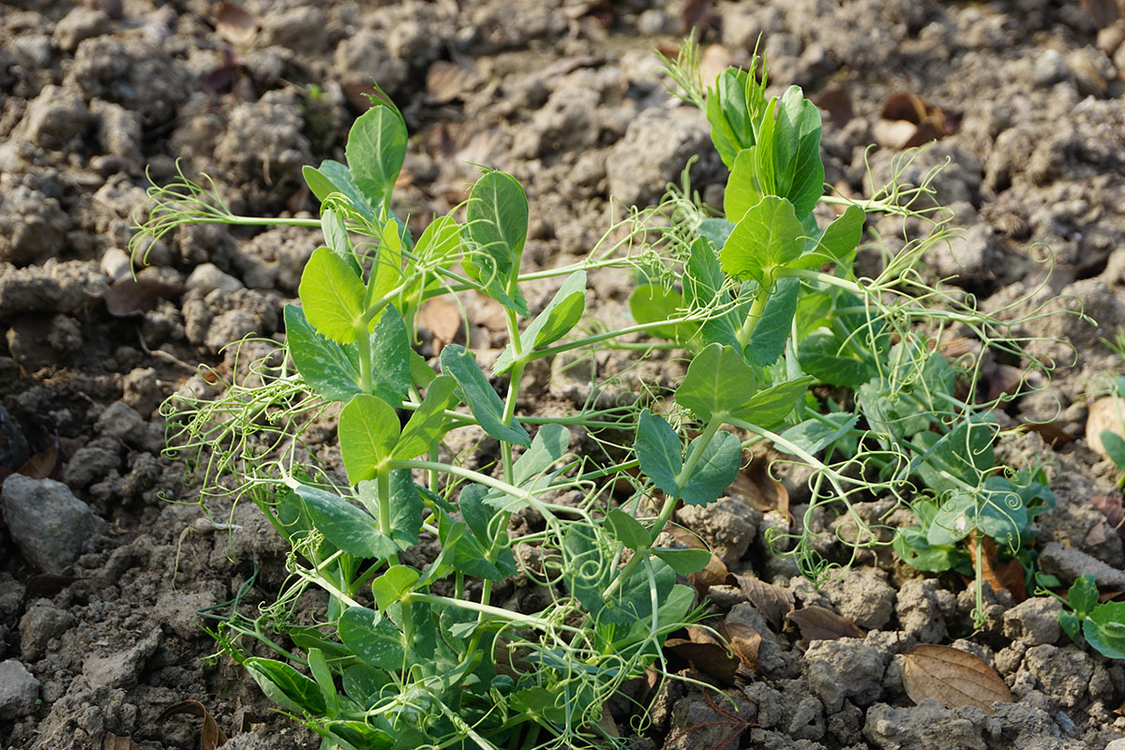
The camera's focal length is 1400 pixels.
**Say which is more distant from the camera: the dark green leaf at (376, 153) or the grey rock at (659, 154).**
It's the grey rock.

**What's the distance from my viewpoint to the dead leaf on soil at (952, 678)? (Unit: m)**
Around 0.60 metres.

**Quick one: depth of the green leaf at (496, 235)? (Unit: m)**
That's 0.52 metres.

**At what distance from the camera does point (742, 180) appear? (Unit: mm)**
I'd estimate 545 millimetres.

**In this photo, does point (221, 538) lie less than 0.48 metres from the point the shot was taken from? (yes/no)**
No.

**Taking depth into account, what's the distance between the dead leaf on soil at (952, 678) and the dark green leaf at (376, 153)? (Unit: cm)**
My estimate is 33 centimetres.

